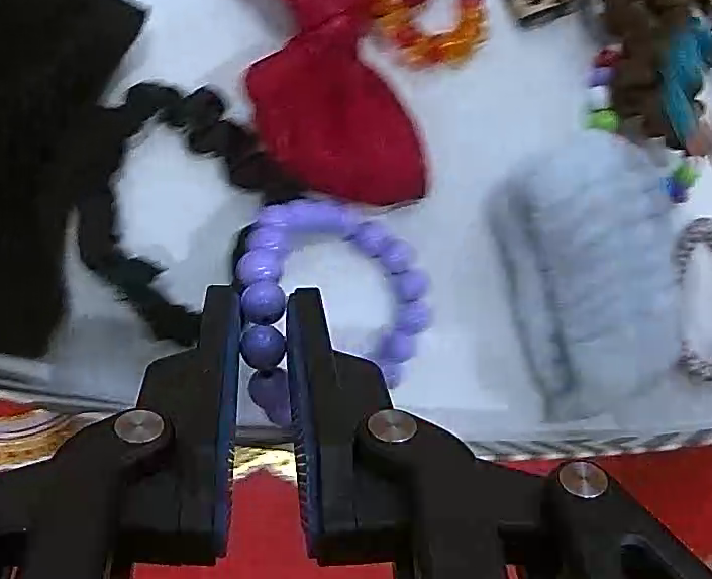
> From where the camera is, is the point at column 683, row 455 the more distant one compared to the point at column 285, row 183?
A. Yes
B. No
A
> Distance of the point at column 674, row 338 from the lens?
A. 81 millimetres
B. 176 millimetres
C. 37 millimetres
D. 381 millimetres
B
> Pick the farther one: the point at column 615, row 67 or the point at column 77, row 187.
A. the point at column 615, row 67
B. the point at column 77, row 187
A
> Is the point at column 668, row 116 more than 80 millimetres from where the picture was taken?
A. Yes
B. No
A
> Give the depth of the point at column 623, row 4 relative to the camera.
A. 785 millimetres
B. 202 millimetres
C. 103 millimetres
D. 398 millimetres
B
